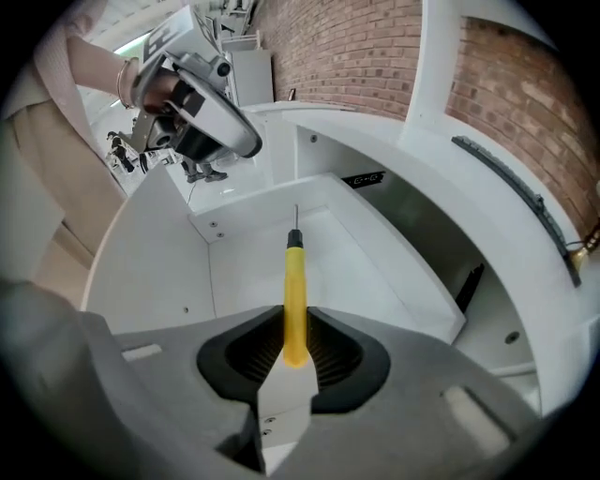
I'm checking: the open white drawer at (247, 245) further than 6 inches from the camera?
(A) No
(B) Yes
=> B
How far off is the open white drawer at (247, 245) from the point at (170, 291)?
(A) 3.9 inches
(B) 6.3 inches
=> B
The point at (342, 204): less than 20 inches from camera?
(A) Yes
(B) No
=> A
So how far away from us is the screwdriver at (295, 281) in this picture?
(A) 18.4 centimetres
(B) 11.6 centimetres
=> B
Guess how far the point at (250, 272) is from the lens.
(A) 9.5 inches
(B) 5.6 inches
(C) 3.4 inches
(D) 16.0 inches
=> A
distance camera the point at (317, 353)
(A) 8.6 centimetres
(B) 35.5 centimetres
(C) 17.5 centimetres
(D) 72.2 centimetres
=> A
